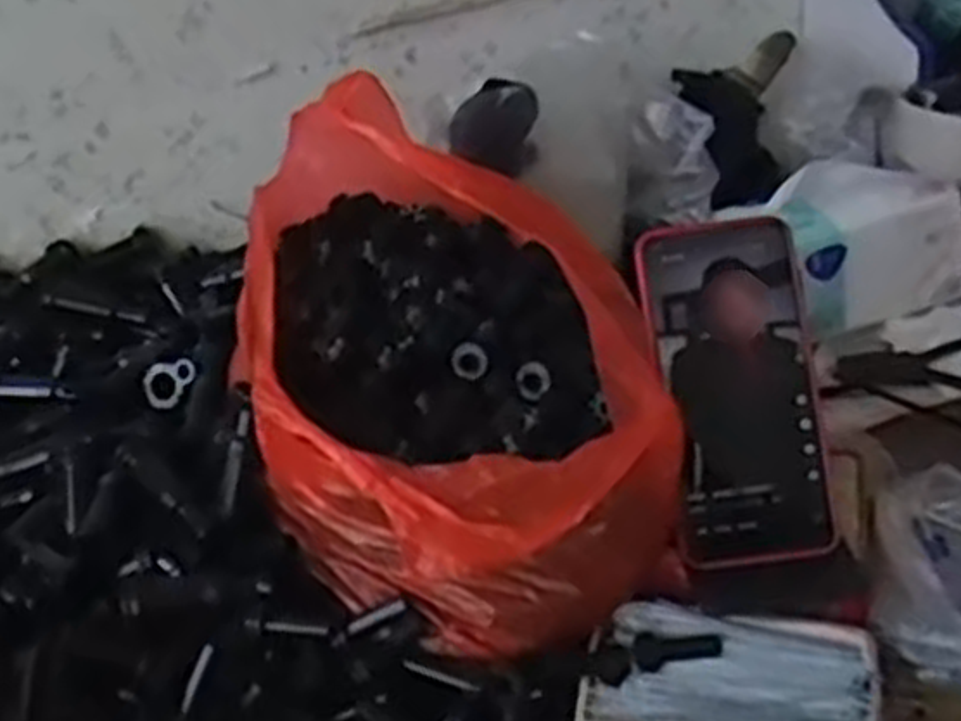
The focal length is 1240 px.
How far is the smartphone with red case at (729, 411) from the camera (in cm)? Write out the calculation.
Endpoints: (708, 221), (765, 563)
True span ≈ 16.8 cm
Span in the image = √((765 − 708)² + (563 − 221)²) = 347 px
Depth = focal length × true span / span in the image = 1240 × 16.8 / 347 = 60.0 cm
